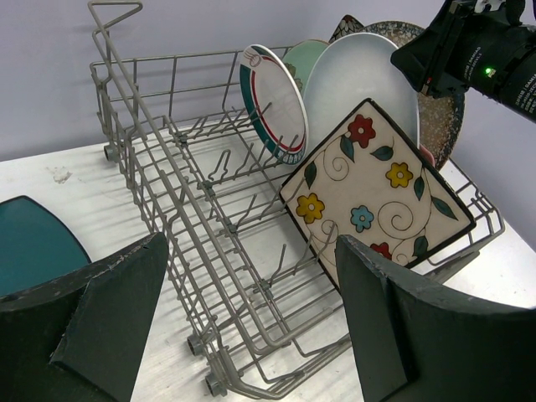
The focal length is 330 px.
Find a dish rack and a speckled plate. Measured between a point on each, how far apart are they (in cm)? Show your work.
Dish rack: at (263, 306), depth ~ 45.5 cm
Speckled plate: at (440, 115), depth ~ 46.6 cm
Difference across the image ~ 36.8 cm
Depth difference = 46.6 - 45.5 = 1.1 cm
Distance = sqrt(difference across the image**2 + depth difference**2) = sqrt(36.8**2 + 1.1**2) = 36.8 cm
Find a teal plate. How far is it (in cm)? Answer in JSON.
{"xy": [39, 251], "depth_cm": 42.9}
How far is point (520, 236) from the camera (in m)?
0.785
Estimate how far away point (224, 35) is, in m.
0.521
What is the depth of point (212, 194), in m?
0.531
